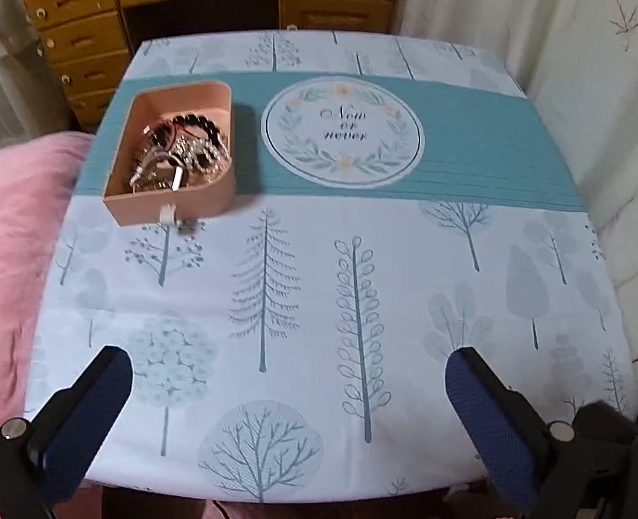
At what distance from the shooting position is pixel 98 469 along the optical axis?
244 mm

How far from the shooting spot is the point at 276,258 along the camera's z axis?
35.2cm

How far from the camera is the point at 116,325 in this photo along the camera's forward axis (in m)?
0.308

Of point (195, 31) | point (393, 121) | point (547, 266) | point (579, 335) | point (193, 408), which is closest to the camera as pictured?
point (193, 408)

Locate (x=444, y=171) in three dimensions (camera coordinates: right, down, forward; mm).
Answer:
(152, -103, 420)

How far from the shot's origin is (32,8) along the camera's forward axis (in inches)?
27.72

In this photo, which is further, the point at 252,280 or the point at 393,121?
the point at 393,121

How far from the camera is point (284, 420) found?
0.936 ft

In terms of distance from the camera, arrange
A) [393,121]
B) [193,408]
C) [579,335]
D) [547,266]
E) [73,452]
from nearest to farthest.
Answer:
[73,452] → [193,408] → [579,335] → [547,266] → [393,121]

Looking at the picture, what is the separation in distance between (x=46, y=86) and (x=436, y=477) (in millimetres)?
1587

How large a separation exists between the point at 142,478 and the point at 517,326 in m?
0.376

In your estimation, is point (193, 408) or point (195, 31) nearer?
point (193, 408)

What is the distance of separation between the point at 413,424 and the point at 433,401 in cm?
2.7

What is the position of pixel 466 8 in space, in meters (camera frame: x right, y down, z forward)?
(0.333, -0.531, 0.621)

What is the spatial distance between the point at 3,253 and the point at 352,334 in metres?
0.589

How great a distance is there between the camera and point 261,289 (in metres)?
0.336

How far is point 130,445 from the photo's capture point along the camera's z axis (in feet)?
0.853

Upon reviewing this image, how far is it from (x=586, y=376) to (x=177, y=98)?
58.6cm

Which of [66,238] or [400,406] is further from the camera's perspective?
[66,238]

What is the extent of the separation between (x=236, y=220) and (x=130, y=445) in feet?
0.788

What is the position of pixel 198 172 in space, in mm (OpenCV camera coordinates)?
(-132, -96, 388)

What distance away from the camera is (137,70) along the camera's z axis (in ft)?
1.603

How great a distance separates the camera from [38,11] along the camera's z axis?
726 millimetres
